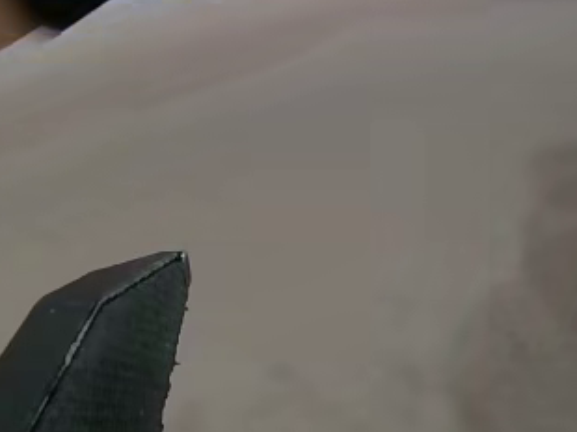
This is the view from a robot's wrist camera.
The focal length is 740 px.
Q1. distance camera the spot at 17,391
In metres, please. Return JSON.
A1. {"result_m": 0.068}

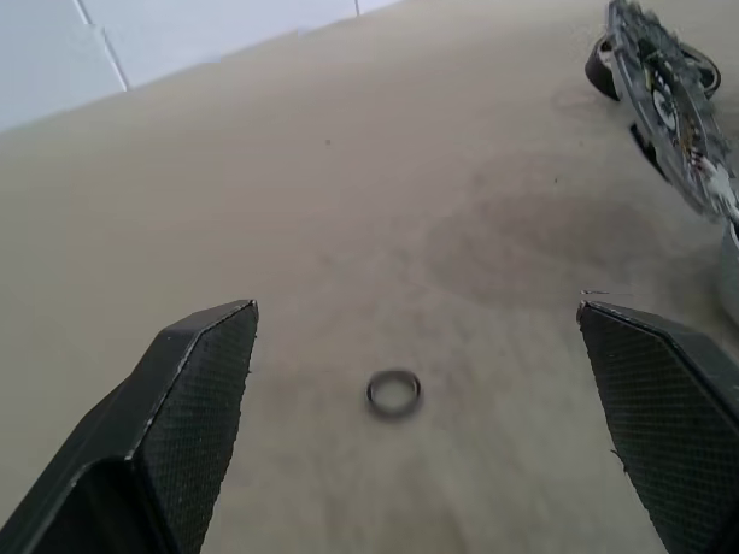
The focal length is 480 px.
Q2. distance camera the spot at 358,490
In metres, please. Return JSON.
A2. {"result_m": 0.137}

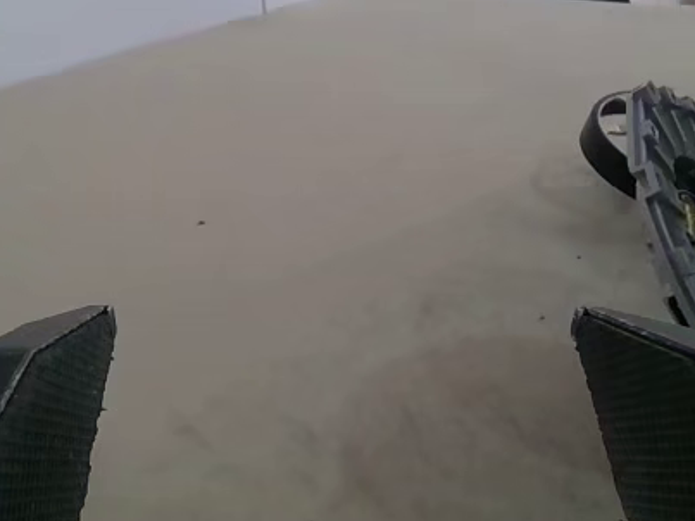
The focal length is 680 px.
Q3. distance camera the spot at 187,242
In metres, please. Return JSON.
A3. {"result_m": 0.304}

